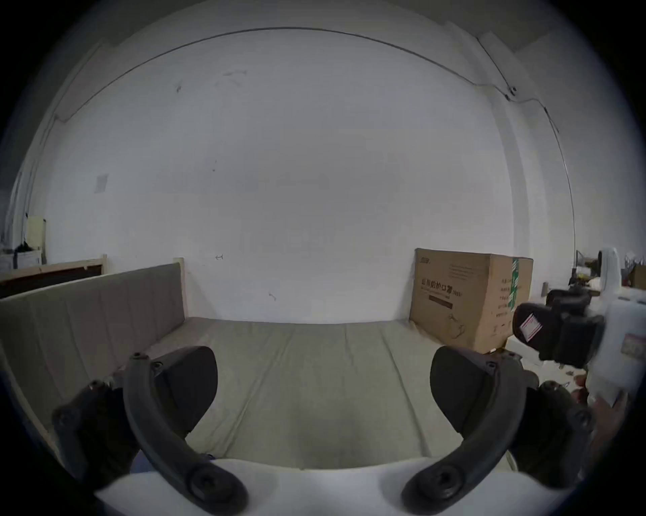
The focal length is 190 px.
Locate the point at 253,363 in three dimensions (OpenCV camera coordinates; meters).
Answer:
(-0.277, 0.416, 0.657)

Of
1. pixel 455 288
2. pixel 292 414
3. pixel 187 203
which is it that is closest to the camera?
pixel 292 414

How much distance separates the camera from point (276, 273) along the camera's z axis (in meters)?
1.091

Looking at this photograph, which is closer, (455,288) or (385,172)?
(455,288)

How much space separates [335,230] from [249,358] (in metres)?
0.818

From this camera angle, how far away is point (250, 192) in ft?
3.397

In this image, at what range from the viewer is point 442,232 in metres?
1.205

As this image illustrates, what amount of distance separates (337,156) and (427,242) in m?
0.833

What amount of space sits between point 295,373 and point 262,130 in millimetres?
1338

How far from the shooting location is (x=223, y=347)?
738 millimetres

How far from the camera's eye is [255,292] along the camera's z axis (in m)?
1.081

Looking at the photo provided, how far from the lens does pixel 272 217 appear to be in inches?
41.95

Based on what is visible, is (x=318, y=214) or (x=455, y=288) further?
(x=318, y=214)

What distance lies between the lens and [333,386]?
1.830 ft

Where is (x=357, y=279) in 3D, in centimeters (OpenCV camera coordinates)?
(20.8, 12.8, 115.9)

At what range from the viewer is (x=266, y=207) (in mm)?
1056

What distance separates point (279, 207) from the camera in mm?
1065

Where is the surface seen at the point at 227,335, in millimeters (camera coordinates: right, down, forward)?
(-492, 396, 856)

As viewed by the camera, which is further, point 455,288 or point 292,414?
point 455,288

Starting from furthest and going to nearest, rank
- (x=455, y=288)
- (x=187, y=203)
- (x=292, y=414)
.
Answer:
(x=187, y=203) → (x=455, y=288) → (x=292, y=414)

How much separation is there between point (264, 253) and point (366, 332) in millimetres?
740

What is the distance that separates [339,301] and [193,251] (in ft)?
3.154

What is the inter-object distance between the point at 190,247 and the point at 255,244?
43.3cm
